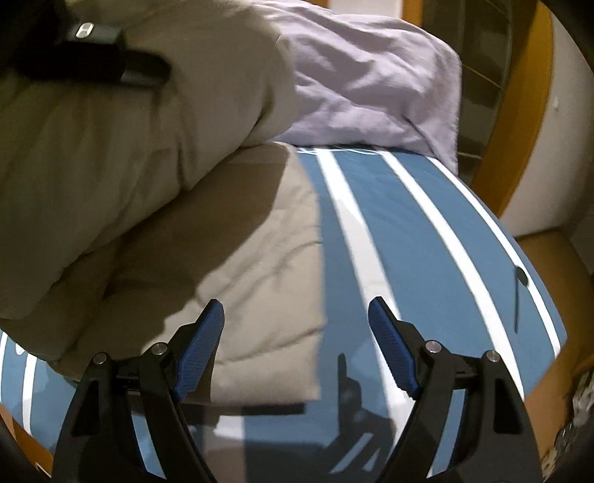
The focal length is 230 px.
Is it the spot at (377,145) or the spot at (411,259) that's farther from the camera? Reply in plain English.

That's the spot at (377,145).

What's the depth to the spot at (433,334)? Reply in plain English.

It's 160 millimetres away.

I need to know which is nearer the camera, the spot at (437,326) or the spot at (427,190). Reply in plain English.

Going with the spot at (437,326).

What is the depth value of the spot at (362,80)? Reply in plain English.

Its depth is about 344 millimetres.

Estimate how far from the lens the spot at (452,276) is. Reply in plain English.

Around 204 millimetres.

